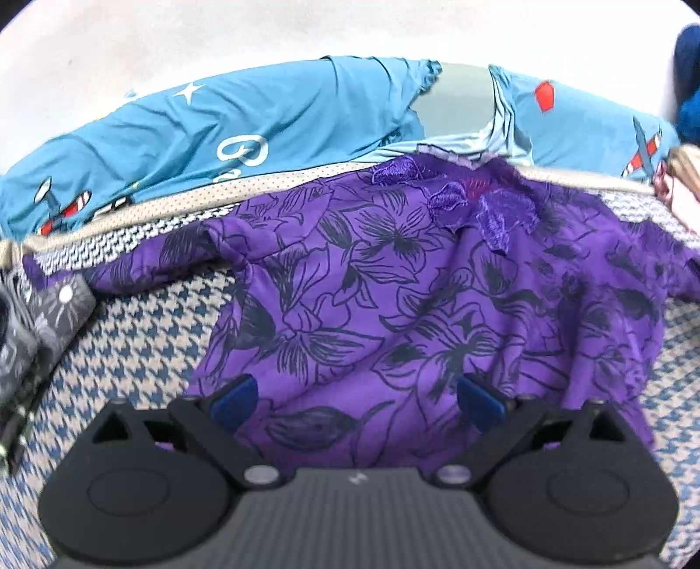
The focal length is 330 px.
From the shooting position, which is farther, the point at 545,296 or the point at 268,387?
the point at 545,296

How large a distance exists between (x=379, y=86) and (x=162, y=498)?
0.47 meters

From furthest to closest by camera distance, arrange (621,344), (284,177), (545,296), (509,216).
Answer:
1. (284,177)
2. (509,216)
3. (545,296)
4. (621,344)

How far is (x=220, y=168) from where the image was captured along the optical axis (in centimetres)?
39.4

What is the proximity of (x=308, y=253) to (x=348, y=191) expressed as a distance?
0.09 m

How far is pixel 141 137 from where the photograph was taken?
1.163ft

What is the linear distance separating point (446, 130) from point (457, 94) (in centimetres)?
6.0

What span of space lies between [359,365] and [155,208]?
1.244 feet

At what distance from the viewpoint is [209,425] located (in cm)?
7.6

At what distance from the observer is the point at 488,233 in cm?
28.5

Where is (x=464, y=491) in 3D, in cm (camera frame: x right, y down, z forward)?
(2.1, 3.7, 5.3)

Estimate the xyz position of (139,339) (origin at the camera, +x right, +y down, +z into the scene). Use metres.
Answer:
(-0.199, 0.035, 0.247)

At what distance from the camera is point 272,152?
0.40 m

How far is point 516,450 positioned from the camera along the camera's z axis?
0.07m

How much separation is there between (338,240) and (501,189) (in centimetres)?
22.1

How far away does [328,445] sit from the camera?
0.18 m

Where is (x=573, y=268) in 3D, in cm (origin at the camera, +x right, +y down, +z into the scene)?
(22.1, -3.4, 28.1)

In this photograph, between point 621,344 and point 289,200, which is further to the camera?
point 289,200

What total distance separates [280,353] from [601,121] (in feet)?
2.14

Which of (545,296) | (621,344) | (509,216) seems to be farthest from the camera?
(509,216)

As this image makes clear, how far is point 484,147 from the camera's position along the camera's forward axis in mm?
402

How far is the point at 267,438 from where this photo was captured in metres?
0.18

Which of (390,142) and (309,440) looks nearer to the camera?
(309,440)
